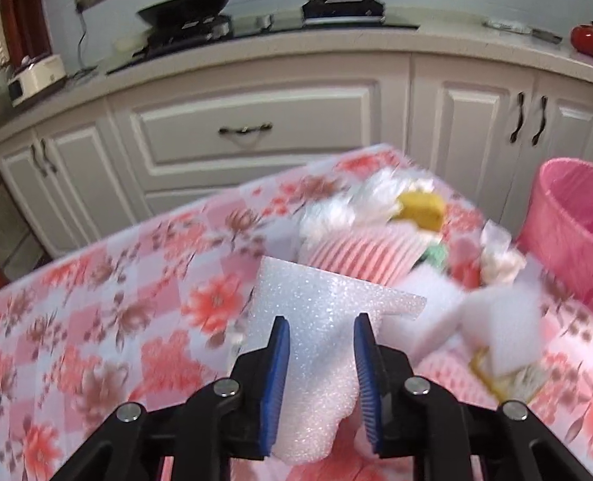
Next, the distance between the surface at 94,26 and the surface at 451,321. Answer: 164.5 cm
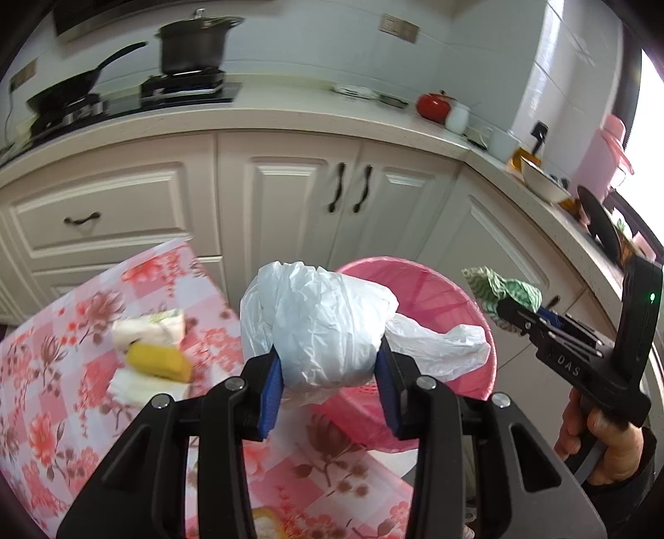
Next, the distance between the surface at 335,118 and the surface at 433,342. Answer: 42.8 cm
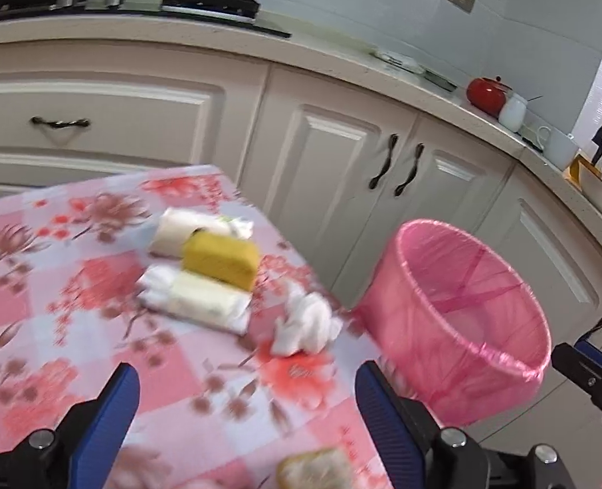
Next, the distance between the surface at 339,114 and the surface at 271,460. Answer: 56.9 cm
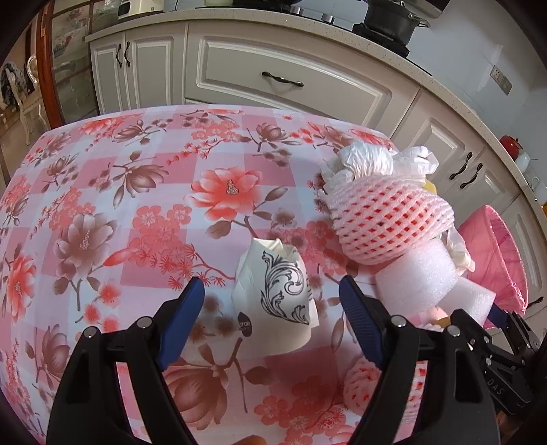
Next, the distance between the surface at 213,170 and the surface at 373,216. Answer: 17.2 cm
